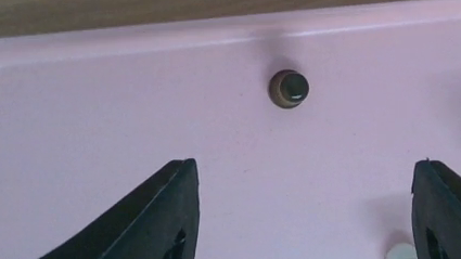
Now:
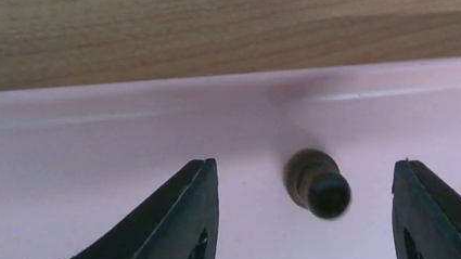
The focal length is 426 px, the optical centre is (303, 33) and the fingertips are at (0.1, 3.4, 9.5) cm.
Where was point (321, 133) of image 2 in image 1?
[294, 56]
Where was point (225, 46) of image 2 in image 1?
[224, 1]
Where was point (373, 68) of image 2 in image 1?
[332, 12]
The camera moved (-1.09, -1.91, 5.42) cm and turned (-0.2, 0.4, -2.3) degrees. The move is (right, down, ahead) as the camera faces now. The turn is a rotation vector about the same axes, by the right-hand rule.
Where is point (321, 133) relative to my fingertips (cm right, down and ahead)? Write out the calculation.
Match in image 1: (294, 56)
Lens distortion: small
Corrected for the turn = (294, 56) rotated by (0.2, -0.4, 2.3) degrees = (290, 54)
Disparity in y = 54 - 133 = -79 px
Pixels from centre = 54 - 33 = 21 px
Depth = (focal length · move down - pixels from centre · move ahead) / disparity = (426 · (-1.91) - 21 · 5.42) / (-79) = (-813.66 - 113.82) / (-79) = -927.48 / (-79) = 11.7 cm
Right of the camera = (x - centre x) · depth / focal length = (321 - 303) · 11.7 / 426 = 0.5 cm
Down from the camera = (y - centre y) · depth / focal length = (133 - 33) · 11.7 / 426 = 2.7 cm
Offset = (right, down, depth) - fingertips = (0.5, 2.7, 11.7) - (0.1, 3.4, 9.5) = (0.4, -0.7, 2.2) cm
Would the fingertips close on that exact spot? no
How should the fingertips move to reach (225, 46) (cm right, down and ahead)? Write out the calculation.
Match in image 1: (224, 1)
Lens distortion: small
Corrected for the turn = (224, 1) rotated by (0.2, -0.4, 2.3) degrees = (222, -4)
Disparity in y = -4 - 46 = -50 px
Pixels from centre = -4 - 33 = -37 px
Depth = (focal length · move down - pixels from centre · move ahead) / disparity = (426 · (-1.91) - (-37) · 5.42) / (-50) = (-813.66 - (-200.54)) / (-50) = -613.12 / (-50) = 12.3 cm
Right of the camera = (x - centre x) · depth / focal length = (225 - 303) · 12.3 / 426 = -2.3 cm
Down from the camera = (y - centre y) · depth / focal length = (46 - 33) · 12.3 / 426 = 0.4 cm
Offset = (right, down, depth) - fingertips = (-2.3, 0.4, 12.3) - (0.1, 3.4, 9.5) = (-2.4, -3.0, 2.8) cm
Would the fingertips close on that exact spot? no
